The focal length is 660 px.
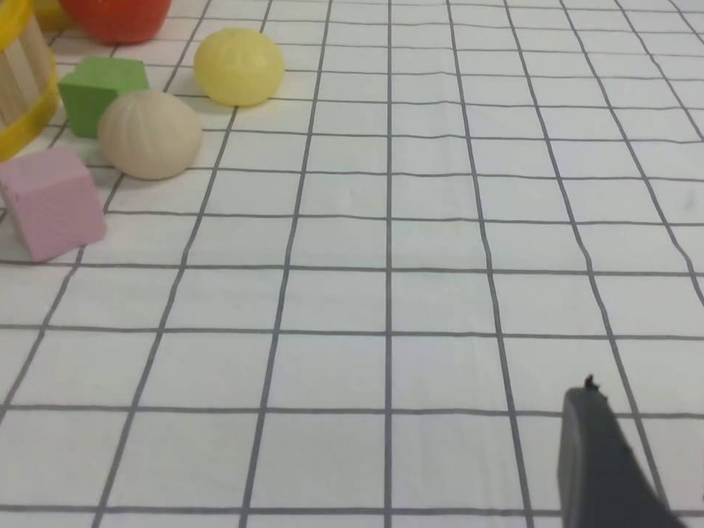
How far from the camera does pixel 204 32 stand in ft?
1.645

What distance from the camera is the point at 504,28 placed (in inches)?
20.06

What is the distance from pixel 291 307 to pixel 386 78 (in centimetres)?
21.8

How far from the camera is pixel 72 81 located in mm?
380

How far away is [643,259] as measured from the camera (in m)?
0.316

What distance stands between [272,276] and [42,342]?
9.8 cm

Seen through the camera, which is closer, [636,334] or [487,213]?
[636,334]

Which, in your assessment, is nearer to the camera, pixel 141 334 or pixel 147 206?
pixel 141 334

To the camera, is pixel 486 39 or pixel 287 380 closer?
pixel 287 380

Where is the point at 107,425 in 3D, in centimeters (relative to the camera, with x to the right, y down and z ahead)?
(-9.1, 6.0, 25.5)

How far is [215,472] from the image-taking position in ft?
0.787

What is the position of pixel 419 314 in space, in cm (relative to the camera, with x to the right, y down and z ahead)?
(3.0, 2.3, 29.3)

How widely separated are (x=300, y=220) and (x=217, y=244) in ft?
0.141

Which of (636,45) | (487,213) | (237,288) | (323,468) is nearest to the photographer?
(323,468)

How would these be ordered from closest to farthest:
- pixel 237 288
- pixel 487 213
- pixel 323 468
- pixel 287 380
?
pixel 323 468, pixel 287 380, pixel 237 288, pixel 487 213

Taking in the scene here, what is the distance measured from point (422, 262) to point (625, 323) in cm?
9.6

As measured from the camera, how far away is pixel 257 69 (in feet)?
1.325

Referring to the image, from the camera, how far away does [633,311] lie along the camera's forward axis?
0.291 m

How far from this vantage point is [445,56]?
477 millimetres

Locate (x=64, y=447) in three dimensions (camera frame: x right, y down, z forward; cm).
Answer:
(-10.4, 6.7, 24.9)

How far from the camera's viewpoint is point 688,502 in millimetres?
225

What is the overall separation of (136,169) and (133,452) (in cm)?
16.4

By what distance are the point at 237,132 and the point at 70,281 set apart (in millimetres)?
140
